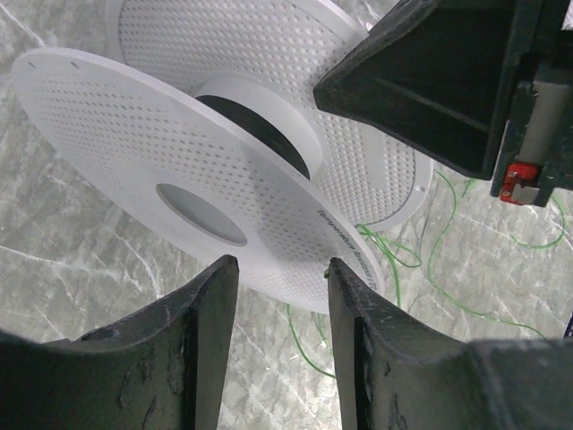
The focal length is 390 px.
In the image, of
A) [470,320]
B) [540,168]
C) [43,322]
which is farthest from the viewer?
[470,320]

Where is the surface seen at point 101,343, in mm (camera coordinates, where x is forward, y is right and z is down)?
(70, -33, 23)

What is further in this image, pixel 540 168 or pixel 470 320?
pixel 470 320

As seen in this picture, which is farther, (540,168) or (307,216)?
(307,216)

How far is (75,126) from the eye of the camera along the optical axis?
0.546 feet

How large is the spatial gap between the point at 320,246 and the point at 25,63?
4.98 inches

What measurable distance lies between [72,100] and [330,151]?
0.119 m

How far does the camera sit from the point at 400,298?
35.6 centimetres

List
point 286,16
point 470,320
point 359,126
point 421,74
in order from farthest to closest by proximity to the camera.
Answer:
point 470,320, point 359,126, point 286,16, point 421,74

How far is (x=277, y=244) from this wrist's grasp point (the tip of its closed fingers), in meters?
0.021

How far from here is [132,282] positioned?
324 mm

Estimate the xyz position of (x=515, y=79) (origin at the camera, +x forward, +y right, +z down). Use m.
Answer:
(0.096, 0.058, -0.035)

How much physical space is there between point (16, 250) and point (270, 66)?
0.881 feet

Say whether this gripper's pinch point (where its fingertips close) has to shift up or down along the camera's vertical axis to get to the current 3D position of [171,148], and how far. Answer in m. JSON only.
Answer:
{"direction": "up", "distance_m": 0.042}

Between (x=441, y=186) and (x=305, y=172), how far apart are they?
22.4 centimetres

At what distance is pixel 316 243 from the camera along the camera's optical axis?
14.9cm

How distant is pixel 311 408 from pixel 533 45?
0.328 metres

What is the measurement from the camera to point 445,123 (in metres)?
0.137

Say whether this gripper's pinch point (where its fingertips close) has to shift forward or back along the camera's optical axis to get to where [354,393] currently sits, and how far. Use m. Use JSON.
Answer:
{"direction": "back", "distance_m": 0.066}

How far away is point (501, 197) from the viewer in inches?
4.86

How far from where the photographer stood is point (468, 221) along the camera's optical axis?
373mm

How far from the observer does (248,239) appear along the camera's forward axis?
0.609 ft

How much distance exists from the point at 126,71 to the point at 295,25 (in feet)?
0.226

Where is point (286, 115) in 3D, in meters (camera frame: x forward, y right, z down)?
(0.186, 0.000, -0.048)

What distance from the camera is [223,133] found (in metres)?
0.115

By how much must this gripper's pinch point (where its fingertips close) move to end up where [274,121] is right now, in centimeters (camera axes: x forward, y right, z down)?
(3.5, -0.4, -6.3)

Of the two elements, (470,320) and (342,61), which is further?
(470,320)
